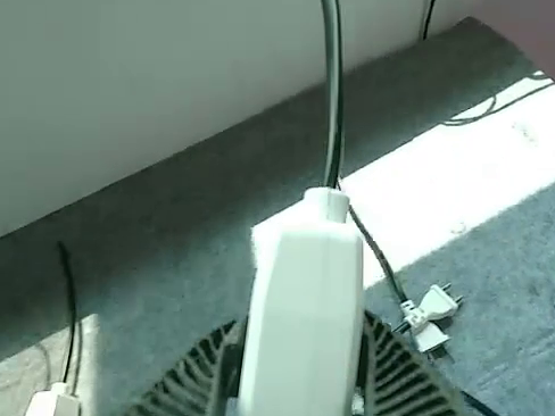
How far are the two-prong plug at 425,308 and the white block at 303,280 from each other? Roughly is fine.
The direct distance between the two-prong plug at 425,308 and the white block at 303,280 works out to 29 centimetres.

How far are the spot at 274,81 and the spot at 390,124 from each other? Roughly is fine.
The direct distance between the spot at 274,81 and the spot at 390,124 works out to 12 centimetres.

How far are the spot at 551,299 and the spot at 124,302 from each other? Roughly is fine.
The direct distance between the spot at 551,299 and the spot at 124,302 works out to 33 centimetres.

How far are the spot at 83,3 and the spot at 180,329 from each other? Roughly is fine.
The direct distance between the spot at 83,3 and the spot at 180,329 works out to 24 centimetres.

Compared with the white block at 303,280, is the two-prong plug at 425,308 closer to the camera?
No.

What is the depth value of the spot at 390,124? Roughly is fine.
Relative to the camera, the spot at 390,124 sits at a depth of 48 centimetres.

